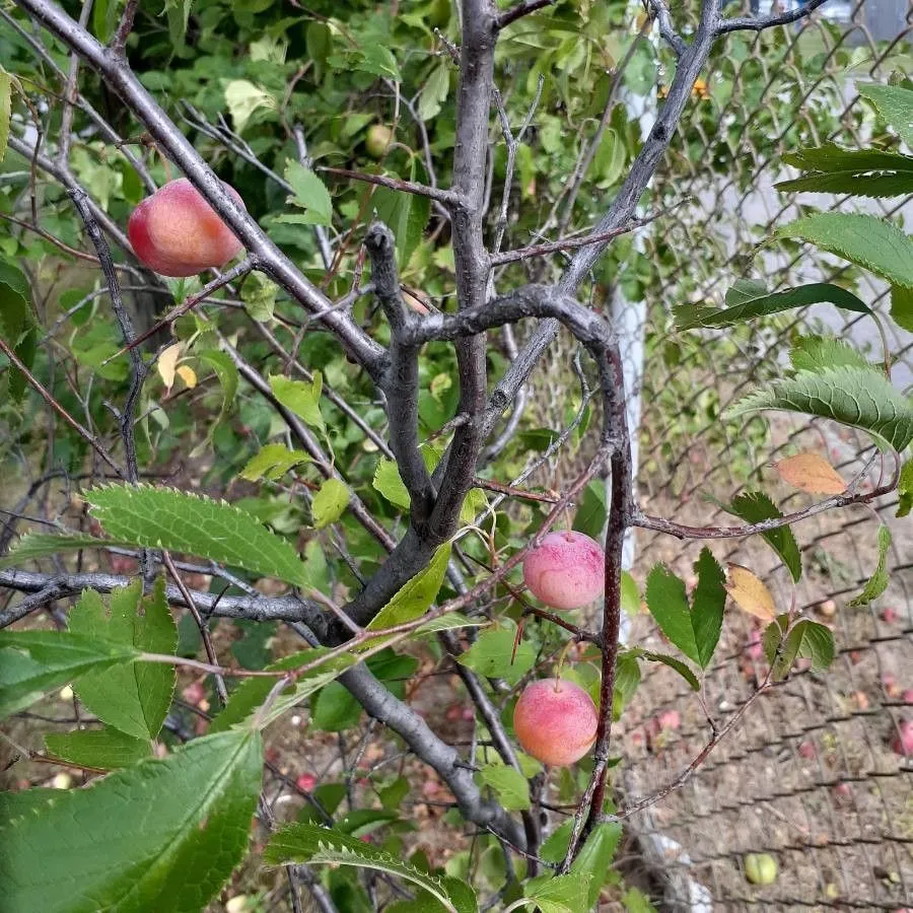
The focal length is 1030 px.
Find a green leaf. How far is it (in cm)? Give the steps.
Pixel: (195, 530)
Edges: (85, 495), (306, 568)
Span in the image = √((306 - 85)² + (568 - 495)²) = 233 px
Real span ≈ 6.7 cm
Depth = focal length · real span / span in the image = 1030 · 6.7 / 233 = 29.6 cm
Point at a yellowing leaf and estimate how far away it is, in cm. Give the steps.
Pixel: (811, 474)
Edges: (775, 463), (845, 486)
Span in the image = √((845 - 775)² + (486 - 463)²) = 74 px
Real span ≈ 2.8 cm
Depth = focal length · real span / span in the image = 1030 · 2.8 / 74 = 39.0 cm
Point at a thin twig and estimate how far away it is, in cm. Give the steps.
Pixel: (200, 626)
Edges: (165, 551), (226, 703)
Span in the image = √((226 - 165)² + (703 - 551)²) = 164 px
Real span ≈ 6.3 cm
Depth = focal length · real span / span in the image = 1030 · 6.3 / 164 = 39.6 cm
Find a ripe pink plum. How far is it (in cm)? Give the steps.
Pixel: (181, 231)
Edges: (129, 220), (242, 244)
Span in the image = √((242 - 129)² + (244 - 220)²) = 116 px
Real span ≈ 4.9 cm
Depth = focal length · real span / span in the image = 1030 · 4.9 / 116 = 43.5 cm
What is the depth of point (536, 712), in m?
0.434
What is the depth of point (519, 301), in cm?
26.4
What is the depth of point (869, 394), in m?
0.309
